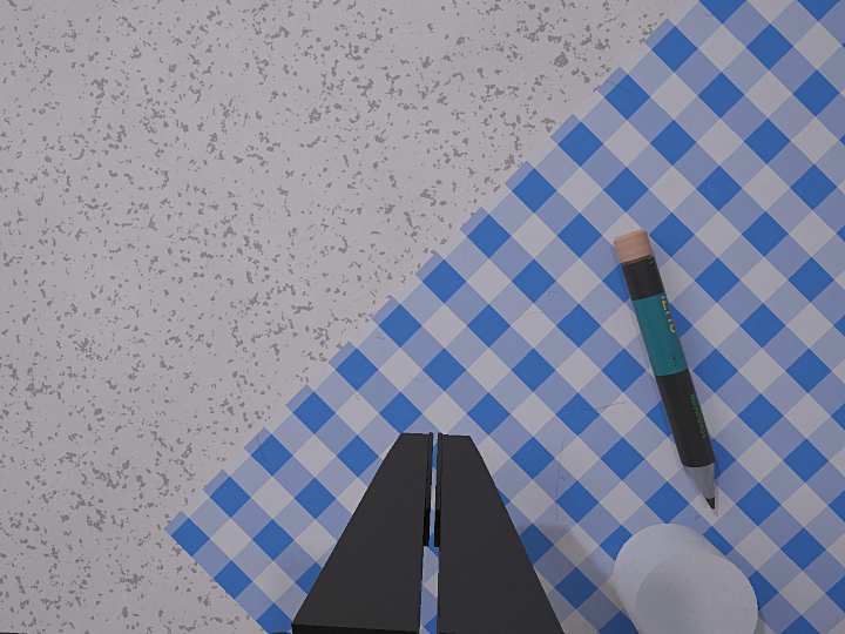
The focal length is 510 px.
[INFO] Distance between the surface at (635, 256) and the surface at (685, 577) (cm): 9.2
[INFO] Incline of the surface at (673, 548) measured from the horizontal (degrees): 90
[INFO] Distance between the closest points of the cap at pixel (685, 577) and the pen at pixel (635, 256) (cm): 0.9
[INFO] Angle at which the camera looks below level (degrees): 87
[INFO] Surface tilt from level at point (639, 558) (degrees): 90
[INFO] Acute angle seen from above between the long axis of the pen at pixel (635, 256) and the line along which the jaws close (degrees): 70
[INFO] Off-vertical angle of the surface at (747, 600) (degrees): 90
